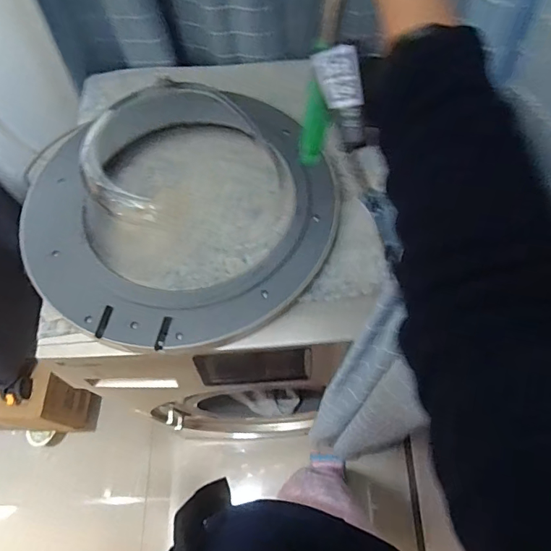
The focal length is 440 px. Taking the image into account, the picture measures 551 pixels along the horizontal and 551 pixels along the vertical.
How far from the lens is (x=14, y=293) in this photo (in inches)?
36.21

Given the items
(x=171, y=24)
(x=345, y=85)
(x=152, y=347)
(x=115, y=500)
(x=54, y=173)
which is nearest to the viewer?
(x=345, y=85)

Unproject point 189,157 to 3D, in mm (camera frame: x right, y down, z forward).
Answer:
(-139, -192, 716)

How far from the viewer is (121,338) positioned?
56.7cm

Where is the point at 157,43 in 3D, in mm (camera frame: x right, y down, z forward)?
(-219, -430, 817)

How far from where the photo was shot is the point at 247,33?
787 mm

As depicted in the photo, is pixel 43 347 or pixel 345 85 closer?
pixel 345 85

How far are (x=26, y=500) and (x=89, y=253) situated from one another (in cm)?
108.5

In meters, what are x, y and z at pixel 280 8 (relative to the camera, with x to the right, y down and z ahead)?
(0.008, -0.456, 0.751)

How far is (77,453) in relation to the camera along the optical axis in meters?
1.383

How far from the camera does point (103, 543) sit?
1337 millimetres

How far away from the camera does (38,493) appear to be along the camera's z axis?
132.6 cm

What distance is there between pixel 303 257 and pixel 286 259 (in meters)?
0.023

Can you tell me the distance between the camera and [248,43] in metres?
0.802

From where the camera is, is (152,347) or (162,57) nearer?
(152,347)

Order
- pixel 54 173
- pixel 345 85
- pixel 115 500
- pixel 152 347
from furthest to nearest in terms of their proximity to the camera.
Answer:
pixel 115 500
pixel 54 173
pixel 152 347
pixel 345 85

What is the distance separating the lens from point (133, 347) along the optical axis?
1.866 ft

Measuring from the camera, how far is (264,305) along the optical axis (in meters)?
0.588

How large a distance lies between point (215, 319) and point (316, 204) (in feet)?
0.741

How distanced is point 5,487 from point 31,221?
105.4 cm

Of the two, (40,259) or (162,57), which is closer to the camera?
(40,259)

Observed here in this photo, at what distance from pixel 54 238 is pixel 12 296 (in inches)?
15.14
